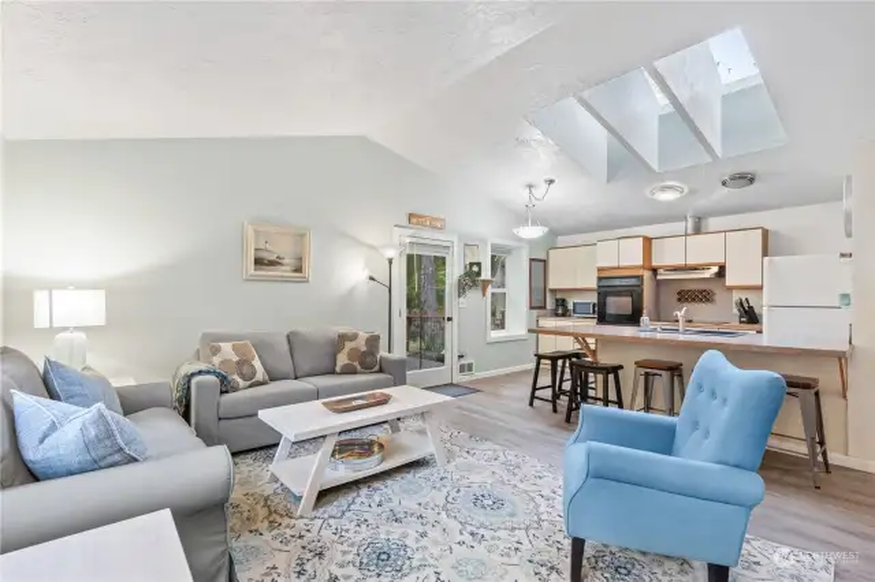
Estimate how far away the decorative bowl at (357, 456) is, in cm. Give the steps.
Opposite edges: (330, 455), (384, 453)
Actual size ~ 33.0 cm
Size in the image = sqrt((384 - 330)**2 + (455 - 453)**2) = 54 px
Focal length ~ 430 px
Depth = focal length * actual size / size in the image = 430 * 33.0 / 54 = 262.8 cm
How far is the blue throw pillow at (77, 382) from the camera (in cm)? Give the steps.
Opposite edges: (42, 376), (117, 395)
Actual size ~ 35.7 cm
Size in the image = sqrt((117 - 42)**2 + (395 - 376)**2) = 77 px
Depth = focal length * actual size / size in the image = 430 * 35.7 / 77 = 199.4 cm
